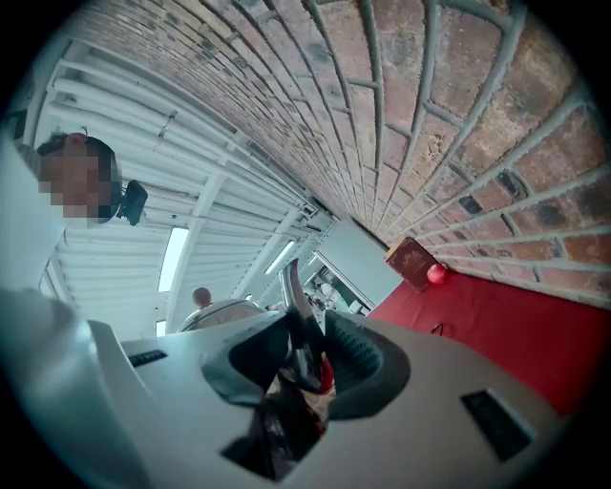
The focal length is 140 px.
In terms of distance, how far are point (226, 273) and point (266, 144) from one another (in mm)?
3020

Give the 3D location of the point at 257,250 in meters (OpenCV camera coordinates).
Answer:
(-1.179, 0.203, 3.444)

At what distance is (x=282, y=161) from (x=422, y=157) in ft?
5.03

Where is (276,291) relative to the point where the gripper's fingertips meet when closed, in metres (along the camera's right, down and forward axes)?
(-0.928, 1.551, 4.390)

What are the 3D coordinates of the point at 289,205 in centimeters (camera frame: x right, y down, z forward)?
(-26.7, -63.5, 243.8)

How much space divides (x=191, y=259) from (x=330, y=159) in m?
2.68

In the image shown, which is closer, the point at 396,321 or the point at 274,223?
the point at 396,321

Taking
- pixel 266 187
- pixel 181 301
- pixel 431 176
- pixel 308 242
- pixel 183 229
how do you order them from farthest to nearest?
pixel 308 242
pixel 181 301
pixel 266 187
pixel 183 229
pixel 431 176

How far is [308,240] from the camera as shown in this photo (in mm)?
4362

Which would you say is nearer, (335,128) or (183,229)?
(335,128)

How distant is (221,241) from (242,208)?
28.47 inches

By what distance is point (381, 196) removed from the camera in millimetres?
467

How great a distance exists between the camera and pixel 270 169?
1.64 m

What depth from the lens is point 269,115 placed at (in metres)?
0.43

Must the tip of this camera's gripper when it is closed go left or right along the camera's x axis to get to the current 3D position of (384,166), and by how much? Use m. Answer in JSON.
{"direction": "right", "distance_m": 0.196}

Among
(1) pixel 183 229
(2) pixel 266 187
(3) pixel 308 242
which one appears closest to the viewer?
(1) pixel 183 229

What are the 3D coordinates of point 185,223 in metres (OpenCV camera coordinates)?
(-1.627, -0.253, 1.626)

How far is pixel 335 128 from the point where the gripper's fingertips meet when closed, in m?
0.38

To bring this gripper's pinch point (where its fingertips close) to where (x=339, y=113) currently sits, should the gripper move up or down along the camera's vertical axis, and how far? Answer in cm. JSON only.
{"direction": "up", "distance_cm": 31.0}

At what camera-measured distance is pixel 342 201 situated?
120.8 centimetres

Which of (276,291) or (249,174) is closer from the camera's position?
(249,174)

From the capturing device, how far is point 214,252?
2.44m

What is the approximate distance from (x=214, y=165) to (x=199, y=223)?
0.82m

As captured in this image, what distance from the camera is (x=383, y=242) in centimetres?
141.7

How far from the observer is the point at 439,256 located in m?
0.46

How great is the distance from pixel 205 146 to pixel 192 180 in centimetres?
64.1

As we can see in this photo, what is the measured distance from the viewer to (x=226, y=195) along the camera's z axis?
6.246 ft
